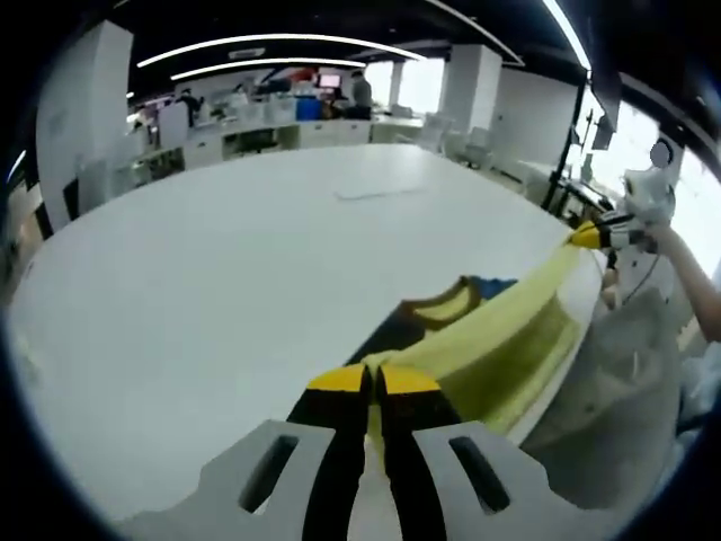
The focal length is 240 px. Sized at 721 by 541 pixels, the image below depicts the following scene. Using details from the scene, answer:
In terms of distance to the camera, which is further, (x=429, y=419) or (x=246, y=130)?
(x=246, y=130)

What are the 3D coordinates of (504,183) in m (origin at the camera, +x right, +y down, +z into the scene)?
(2.546, -1.555, 3.840)

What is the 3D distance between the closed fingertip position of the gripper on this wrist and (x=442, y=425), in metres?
0.067

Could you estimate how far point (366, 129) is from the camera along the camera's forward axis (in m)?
2.356

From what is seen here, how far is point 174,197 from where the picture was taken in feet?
1.759

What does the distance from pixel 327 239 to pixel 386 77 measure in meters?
7.484

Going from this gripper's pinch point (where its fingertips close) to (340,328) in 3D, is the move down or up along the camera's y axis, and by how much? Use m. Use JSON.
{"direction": "down", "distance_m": 0.025}

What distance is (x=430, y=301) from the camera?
32.5 centimetres

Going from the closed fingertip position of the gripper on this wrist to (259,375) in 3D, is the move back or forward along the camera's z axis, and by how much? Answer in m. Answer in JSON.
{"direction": "forward", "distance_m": 0.089}

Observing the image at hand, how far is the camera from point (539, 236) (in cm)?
54.7

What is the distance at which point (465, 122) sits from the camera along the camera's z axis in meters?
3.576

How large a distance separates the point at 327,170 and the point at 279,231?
39.2 centimetres

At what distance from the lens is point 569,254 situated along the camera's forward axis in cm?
24.2

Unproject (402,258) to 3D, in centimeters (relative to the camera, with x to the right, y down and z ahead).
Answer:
(5.5, -1.1, 39.9)

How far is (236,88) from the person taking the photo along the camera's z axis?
3922mm

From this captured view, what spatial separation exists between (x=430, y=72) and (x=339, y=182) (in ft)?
20.405

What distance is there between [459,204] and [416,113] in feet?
17.250

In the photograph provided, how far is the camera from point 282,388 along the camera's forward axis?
0.208 meters

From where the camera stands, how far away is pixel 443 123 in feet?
7.462

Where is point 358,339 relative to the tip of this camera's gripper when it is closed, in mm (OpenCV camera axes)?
(-10, 36, 144)

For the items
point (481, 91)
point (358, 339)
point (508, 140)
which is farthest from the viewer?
point (508, 140)

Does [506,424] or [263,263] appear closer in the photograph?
[506,424]

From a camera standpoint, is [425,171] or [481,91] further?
[481,91]

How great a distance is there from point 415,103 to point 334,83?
230.2 cm

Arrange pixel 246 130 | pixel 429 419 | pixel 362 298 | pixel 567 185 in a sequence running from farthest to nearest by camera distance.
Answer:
pixel 246 130
pixel 567 185
pixel 362 298
pixel 429 419

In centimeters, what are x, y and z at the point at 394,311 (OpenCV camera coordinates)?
(3.2, 6.0, 30.4)

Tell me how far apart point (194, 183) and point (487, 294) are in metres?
0.909
